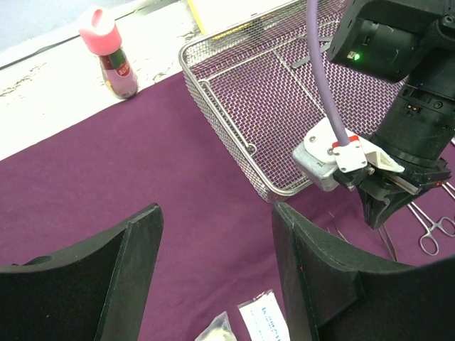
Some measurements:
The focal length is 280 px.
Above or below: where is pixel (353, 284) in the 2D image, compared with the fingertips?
below

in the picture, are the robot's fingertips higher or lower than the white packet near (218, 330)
higher

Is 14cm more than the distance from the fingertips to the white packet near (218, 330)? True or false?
false

